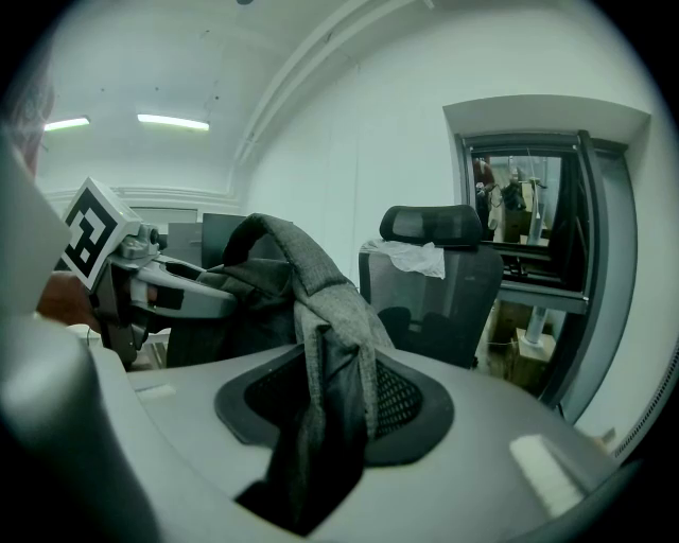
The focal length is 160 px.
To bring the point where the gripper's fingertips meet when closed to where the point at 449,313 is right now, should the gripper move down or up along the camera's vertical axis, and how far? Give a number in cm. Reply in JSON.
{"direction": "down", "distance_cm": 9.9}

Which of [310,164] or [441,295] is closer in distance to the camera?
[441,295]

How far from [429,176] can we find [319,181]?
87.5 cm

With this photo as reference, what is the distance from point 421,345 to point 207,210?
13.723ft

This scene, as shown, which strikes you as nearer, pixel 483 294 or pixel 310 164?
pixel 483 294

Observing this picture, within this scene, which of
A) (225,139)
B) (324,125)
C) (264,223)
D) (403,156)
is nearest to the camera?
(264,223)

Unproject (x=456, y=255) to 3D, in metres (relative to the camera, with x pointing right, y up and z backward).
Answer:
(0.399, 0.040, -0.462)

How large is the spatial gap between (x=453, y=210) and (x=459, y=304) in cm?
32.4

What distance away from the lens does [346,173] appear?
99.8 cm

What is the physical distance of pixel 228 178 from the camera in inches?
105.14

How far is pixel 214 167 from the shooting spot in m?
2.374

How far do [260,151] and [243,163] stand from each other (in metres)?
0.564

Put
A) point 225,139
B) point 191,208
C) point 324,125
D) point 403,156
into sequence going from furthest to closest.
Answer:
point 191,208 → point 225,139 → point 324,125 → point 403,156

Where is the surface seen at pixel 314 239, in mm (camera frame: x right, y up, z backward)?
(-184, 228, -1288)

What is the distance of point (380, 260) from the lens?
609 millimetres

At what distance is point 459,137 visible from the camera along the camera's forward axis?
62.3 cm

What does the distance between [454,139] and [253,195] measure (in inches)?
124.63

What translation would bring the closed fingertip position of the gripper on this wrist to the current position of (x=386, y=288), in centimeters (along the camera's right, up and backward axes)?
(19.4, -3.0, -48.1)

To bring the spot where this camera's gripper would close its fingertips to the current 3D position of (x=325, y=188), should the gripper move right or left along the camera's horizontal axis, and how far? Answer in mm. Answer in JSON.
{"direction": "left", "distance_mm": 85}

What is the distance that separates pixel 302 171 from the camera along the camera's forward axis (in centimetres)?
141.8

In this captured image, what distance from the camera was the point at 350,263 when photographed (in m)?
1.002

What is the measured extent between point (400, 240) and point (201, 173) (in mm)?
3677

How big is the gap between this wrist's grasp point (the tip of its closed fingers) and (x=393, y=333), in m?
0.542

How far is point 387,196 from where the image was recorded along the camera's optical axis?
2.568 feet

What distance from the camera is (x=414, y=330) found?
51.7 cm

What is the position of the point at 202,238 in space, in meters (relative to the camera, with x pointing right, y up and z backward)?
(-0.783, 0.168, -0.763)

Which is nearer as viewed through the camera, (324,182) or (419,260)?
(419,260)
